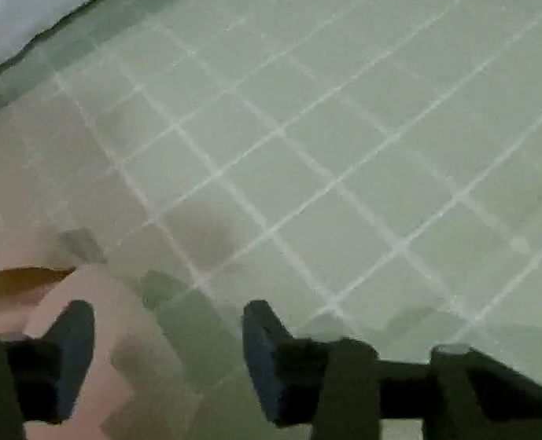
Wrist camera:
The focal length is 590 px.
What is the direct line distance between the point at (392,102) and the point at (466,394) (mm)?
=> 227 millimeters
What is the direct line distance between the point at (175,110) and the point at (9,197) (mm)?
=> 113 millimeters
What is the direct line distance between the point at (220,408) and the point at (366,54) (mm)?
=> 202 millimeters
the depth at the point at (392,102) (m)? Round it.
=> 0.29 meters
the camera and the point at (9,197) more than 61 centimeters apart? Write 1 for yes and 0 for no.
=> 0
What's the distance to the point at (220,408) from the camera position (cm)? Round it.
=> 22 centimeters
